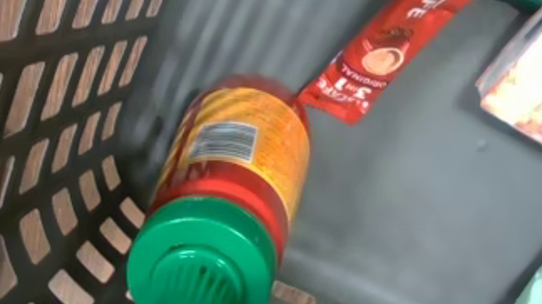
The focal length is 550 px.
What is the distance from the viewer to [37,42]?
162 mm

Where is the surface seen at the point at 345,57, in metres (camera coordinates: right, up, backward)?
(0.034, 0.042, -0.246)

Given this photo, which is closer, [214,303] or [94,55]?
[214,303]

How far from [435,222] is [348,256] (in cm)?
5.2

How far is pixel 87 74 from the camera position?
0.692 ft

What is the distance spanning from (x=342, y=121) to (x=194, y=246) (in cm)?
15.9

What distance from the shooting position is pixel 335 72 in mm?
253

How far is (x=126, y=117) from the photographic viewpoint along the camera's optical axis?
0.913ft

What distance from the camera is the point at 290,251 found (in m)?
0.307

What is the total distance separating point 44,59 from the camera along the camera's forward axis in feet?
0.560

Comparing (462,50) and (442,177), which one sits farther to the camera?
(442,177)

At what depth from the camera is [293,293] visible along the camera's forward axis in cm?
29.4

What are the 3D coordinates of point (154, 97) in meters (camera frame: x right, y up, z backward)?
(-0.060, 0.028, -0.284)

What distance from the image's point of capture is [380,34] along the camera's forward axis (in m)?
0.227

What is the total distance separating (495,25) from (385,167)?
0.090 metres

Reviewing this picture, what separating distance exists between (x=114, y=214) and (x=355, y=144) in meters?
0.128

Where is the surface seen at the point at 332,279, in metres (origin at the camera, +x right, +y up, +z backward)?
(0.035, -0.074, -0.309)

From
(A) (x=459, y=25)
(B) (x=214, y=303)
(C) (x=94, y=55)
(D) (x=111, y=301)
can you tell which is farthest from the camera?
(A) (x=459, y=25)

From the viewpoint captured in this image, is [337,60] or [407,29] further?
[337,60]

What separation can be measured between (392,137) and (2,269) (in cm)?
19.0

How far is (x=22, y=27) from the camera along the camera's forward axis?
150mm

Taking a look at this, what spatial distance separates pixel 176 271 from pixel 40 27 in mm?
81

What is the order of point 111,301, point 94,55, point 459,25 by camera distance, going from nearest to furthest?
point 94,55
point 111,301
point 459,25
